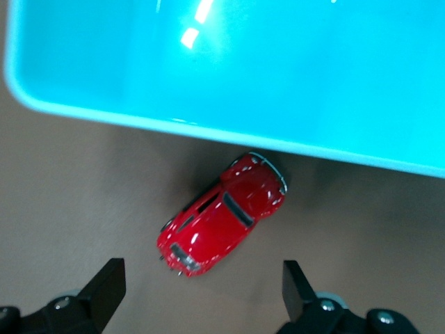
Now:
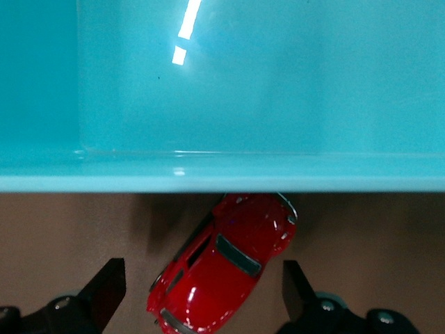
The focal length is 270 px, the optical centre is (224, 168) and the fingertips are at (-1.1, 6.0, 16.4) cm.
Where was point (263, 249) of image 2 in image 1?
[257, 210]
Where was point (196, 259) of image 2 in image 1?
[205, 208]
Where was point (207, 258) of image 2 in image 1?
[214, 209]
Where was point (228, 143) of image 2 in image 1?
[245, 119]
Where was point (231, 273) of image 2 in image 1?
[231, 223]
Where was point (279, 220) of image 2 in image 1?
[272, 191]
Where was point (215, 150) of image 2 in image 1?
[234, 121]
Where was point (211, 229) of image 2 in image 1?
[219, 188]
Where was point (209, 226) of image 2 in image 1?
[218, 186]
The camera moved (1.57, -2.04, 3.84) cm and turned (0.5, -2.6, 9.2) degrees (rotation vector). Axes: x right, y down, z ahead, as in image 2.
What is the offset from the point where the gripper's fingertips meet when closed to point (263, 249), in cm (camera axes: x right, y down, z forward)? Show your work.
Same point in image 1: (257, 210)
Lens distortion: small
Corrected for the turn = (257, 210) rotated by (-0.5, 2.6, -9.2) degrees = (276, 206)
Parallax in y = 206 - 249 = -43 px
Pixels from centre = 206 - 168 = 38 px
Depth = (focal length * move down - pixels from centre * move ahead) / parallax = (270 * (-2.04) - 38 * 3.84) / (-43) = (-550.8 - 145.92) / (-43) = -696.72 / (-43) = 16.2 cm
Right of the camera = (x - centre x) * depth / focal length = (263 - 224) * 16.2 / 270 = 2.3 cm
Down from the camera = (y - centre y) * depth / focal length = (249 - 168) * 16.2 / 270 = 4.9 cm
Offset = (right, down, depth) - fingertips = (2.3, 4.9, 16.2) - (-1.1, 6.0, 16.4) = (3.4, -1.1, -0.2) cm
Between the fingers? maybe
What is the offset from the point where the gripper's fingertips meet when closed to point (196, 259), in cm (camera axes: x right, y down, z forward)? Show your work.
Same point in image 1: (205, 208)
Lens distortion: small
Corrected for the turn = (205, 208) rotated by (-0.5, 2.6, -9.2) degrees = (224, 212)
Parallax in y = 212 - 259 = -47 px
Pixels from centre = 212 - 168 = 44 px
Depth = (focal length * move down - pixels from centre * move ahead) / parallax = (270 * (-2.04) - 44 * 3.84) / (-47) = (-550.8 - 168.96) / (-47) = -719.76 / (-47) = 15.3 cm
Right of the camera = (x - centre x) * depth / focal length = (196 - 224) * 15.3 / 270 = -1.6 cm
Down from the camera = (y - centre y) * depth / focal length = (259 - 168) * 15.3 / 270 = 5.2 cm
Offset = (right, down, depth) - fingertips = (-1.6, 5.2, 15.3) - (-1.1, 6.0, 16.4) = (-0.5, -0.8, -1.1) cm
Between the fingers? yes
